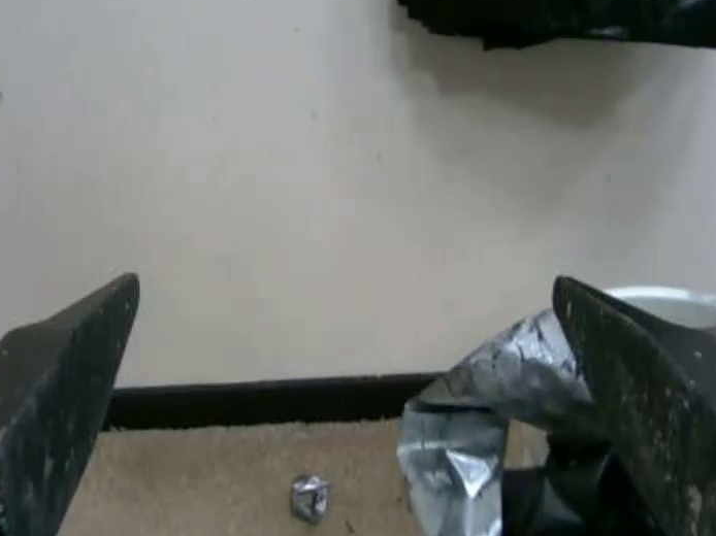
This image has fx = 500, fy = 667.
Q: What distance is there between the surface at (578, 244) and the surface at (13, 114)? I need it in inches.
A: Roughly 26.4 inches.
Q: Are the camera and the surface at (368, 125) separated by more than 45 inches?
A: No
Q: Need depth of the surface at (218, 5) from the camera. I need it in inches.
A: That's 19.7 inches.
Q: Can you tell if the surface at (220, 324) is closer to the camera than the surface at (13, 114)?
A: No
Q: How far off is the surface at (122, 470) from whoever took this picture? I need it in inches.
A: The surface at (122, 470) sits about 24.8 inches away.
Q: What is the distance between the camera and the surface at (160, 489)? I need it in inches.
A: The depth is 24.2 inches.
Q: I'd like the distance from the camera to the surface at (578, 244). I need it in inches.
A: Depth: 26.4 inches.
